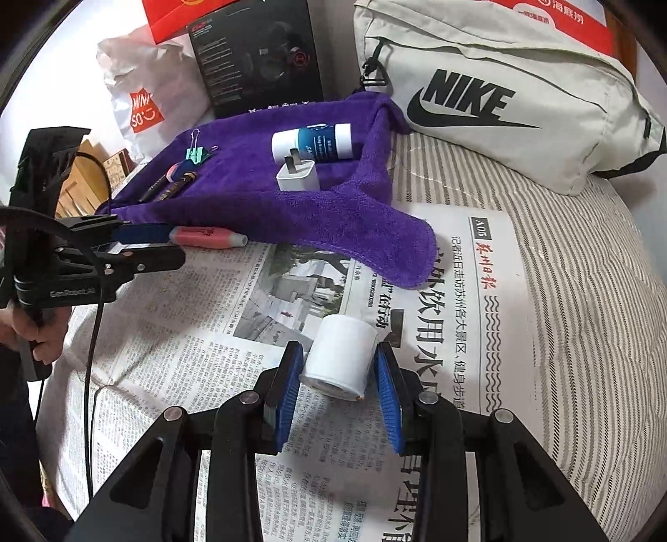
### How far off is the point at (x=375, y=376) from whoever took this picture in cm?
Estimated at 11.2 cm.

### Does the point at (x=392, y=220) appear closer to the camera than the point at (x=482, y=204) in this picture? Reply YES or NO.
YES

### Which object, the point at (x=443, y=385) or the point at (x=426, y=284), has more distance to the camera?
The point at (x=426, y=284) is further.

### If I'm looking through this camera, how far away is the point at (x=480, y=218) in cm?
Maybe 16.1 cm.

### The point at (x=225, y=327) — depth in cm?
Roughly 14.7 cm.

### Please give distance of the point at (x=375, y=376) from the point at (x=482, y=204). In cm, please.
Around 16.4 cm, point to point.

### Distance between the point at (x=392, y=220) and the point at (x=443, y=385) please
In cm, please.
The distance is about 8.9 cm.

